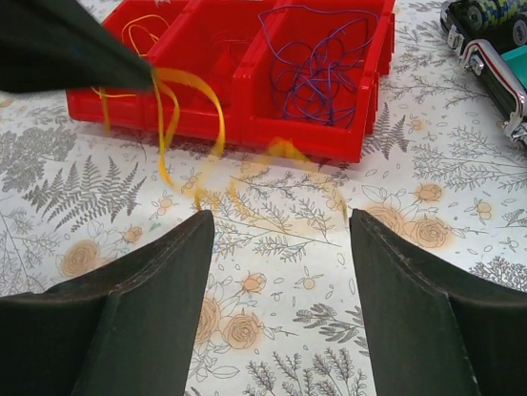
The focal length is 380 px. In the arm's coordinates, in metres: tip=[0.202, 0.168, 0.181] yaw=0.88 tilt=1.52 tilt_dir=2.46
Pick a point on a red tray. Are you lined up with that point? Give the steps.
Red tray: at (211, 37)
Where the gripper would land if lowered straight down: (330, 330)
Error right in the image ~ -0.121 m
Error up in the image ~ 0.349 m
Image right, in the arm's axes = (cos(yaw), sin(yaw)) = (cos(0.88), sin(0.88)) = (0.637, 0.771)
Image up, in the arm's axes = (-sin(yaw), cos(yaw)) = (-0.771, 0.637)
Move = error right * image right + error up * image up = -0.121 * (0.637, 0.771) + 0.349 * (-0.771, 0.637) = (-0.346, 0.129) m
Goal = tip + move = (0.202, 0.168) + (-0.346, 0.129) = (-0.144, 0.297) m
Distance to move = sqrt((-0.346)**2 + 0.129**2) = 0.369 m
Lined up (within 0.02 m)? 0.369 >= 0.02, so no
